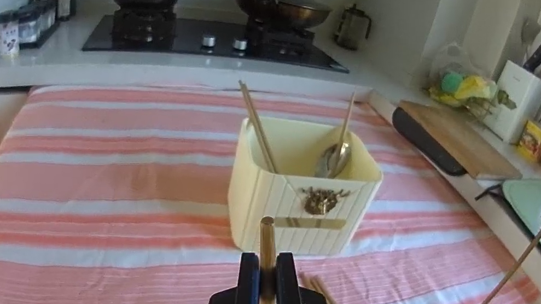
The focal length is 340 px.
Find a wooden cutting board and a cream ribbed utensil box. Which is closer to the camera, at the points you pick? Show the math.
Wooden cutting board: pixel (447, 124), depth: about 76.7 cm
Cream ribbed utensil box: pixel (319, 213), depth: about 37.8 cm
Compare the depths: 37.8 < 76.7
Closer to the camera: cream ribbed utensil box
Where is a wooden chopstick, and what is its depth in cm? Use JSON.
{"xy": [267, 154], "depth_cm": 43.8}
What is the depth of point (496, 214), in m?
0.539
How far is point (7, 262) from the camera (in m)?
0.297
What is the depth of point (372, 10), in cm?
119.3
